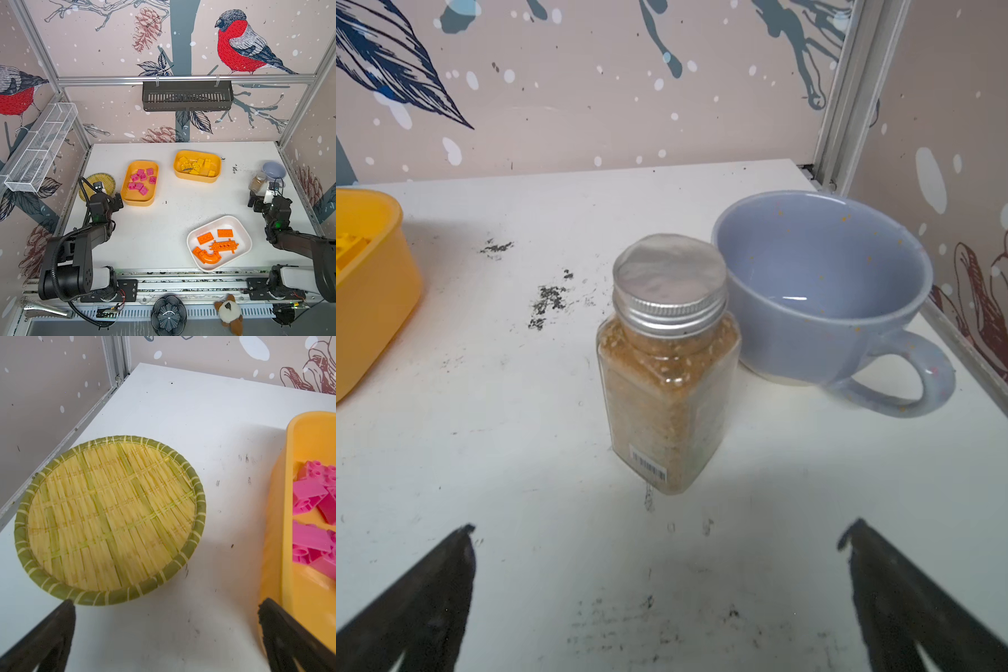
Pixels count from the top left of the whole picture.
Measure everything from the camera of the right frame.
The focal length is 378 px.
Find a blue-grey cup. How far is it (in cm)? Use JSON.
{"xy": [814, 278], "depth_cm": 27.1}
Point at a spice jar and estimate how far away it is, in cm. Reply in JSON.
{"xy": [666, 379], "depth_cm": 13.6}
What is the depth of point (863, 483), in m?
0.20
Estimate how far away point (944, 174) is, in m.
0.33
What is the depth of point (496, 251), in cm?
33.7
